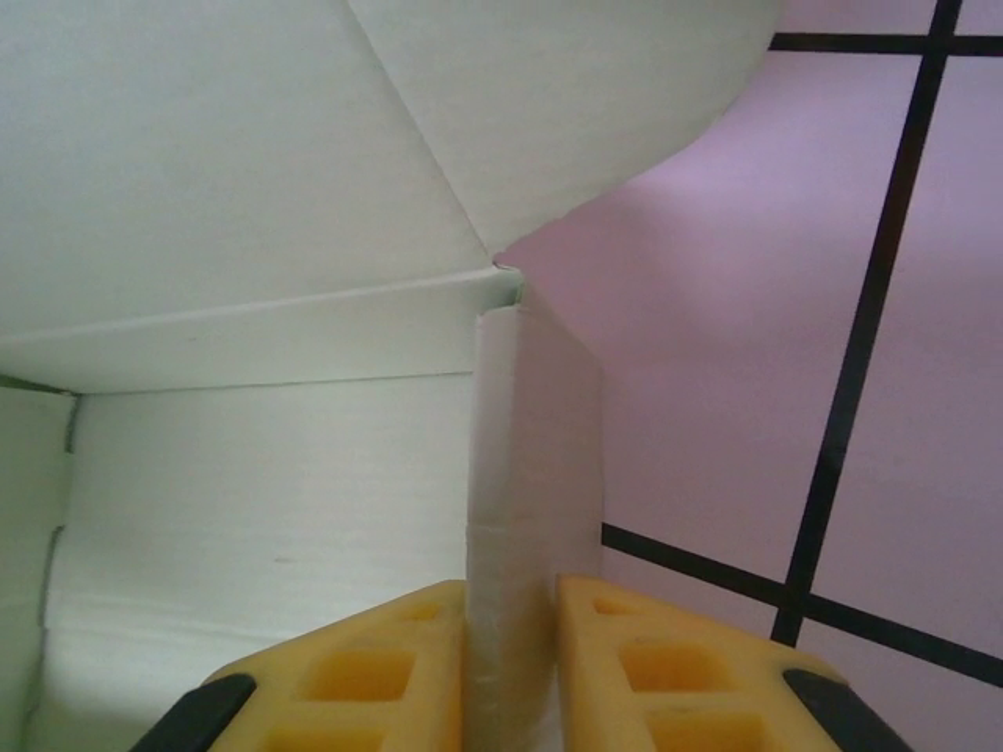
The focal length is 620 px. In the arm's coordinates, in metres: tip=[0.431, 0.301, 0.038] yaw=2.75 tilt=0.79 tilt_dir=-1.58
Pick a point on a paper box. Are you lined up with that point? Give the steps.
Paper box: at (262, 202)
Spot straight below the gripper: (514, 610)
Gap right in the picture: about -0.020 m
Gap up in the picture: about 0.054 m
Picture right, in the arm's axes = (cos(yaw), sin(yaw)) = (cos(2.75), sin(2.75)) = (-0.924, 0.382)
Picture up, in the arm's axes = (-sin(yaw), cos(yaw)) = (-0.382, -0.924)
Move = gap right * picture right + gap up * picture up = -0.020 * (-0.924, 0.382) + 0.054 * (-0.382, -0.924) = (-0.002, -0.058) m
Target = tip + move = (0.431, 0.301) + (-0.002, -0.058) = (0.429, 0.243) m
Distance to move = sqrt((-0.002)^2 + (-0.058)^2) = 0.058 m
Lined up (within 0.02 m)? 0.058 >= 0.02, so no
